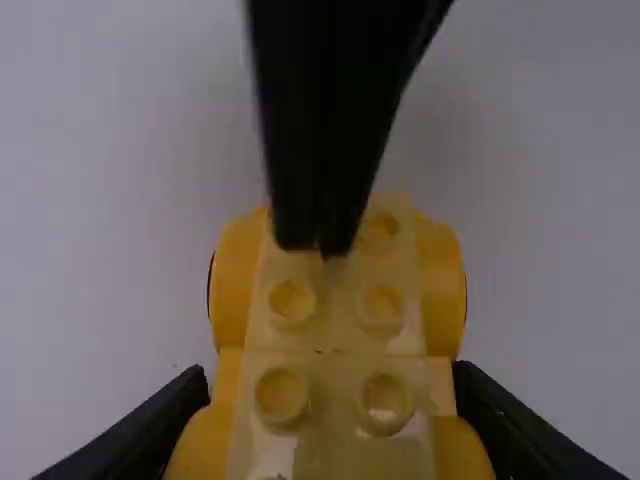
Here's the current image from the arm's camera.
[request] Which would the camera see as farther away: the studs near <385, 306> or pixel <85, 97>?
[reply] Pixel <85, 97>.
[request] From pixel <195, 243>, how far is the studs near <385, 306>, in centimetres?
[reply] 8.0 cm.
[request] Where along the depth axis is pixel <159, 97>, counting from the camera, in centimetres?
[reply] 16.2 cm.
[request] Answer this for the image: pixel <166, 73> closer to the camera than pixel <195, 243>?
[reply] Nope.
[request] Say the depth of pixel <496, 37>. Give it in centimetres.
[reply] 18.4 cm.
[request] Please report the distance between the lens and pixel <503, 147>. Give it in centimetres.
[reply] 14.7 cm.
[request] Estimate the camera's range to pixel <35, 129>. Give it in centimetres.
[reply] 15.3 cm.
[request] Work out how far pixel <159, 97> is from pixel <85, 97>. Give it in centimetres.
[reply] 3.1 cm.
